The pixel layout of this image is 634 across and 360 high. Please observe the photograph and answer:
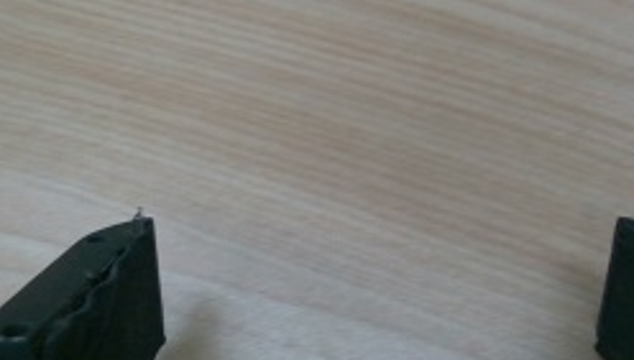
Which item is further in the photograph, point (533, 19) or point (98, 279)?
point (533, 19)

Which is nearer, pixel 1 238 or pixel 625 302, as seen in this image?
pixel 625 302

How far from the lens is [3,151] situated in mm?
130

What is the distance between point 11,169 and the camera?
0.13 metres

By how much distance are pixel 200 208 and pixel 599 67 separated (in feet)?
0.32

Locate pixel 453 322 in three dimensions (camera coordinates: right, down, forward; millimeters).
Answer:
(26, 27, 102)

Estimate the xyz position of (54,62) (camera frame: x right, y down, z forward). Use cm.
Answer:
(-6.6, -2.9, 14.3)

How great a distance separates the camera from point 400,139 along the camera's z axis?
12.3 cm

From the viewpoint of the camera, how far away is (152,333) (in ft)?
0.32

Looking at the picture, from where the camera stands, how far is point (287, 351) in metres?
0.10

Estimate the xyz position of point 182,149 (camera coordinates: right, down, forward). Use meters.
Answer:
(-0.030, -0.007, 0.126)

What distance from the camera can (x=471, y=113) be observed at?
4.90 inches

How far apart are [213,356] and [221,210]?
30mm

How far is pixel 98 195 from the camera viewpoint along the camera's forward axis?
0.12 metres

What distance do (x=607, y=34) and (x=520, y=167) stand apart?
0.04 meters

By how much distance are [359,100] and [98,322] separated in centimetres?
7.8

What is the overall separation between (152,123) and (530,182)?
85mm

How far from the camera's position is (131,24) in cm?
14.7

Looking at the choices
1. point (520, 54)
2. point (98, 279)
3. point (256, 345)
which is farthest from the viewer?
point (520, 54)

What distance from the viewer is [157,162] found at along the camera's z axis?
125mm

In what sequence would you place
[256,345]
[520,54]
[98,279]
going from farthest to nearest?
[520,54] → [256,345] → [98,279]

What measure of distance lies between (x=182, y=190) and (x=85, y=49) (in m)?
0.05
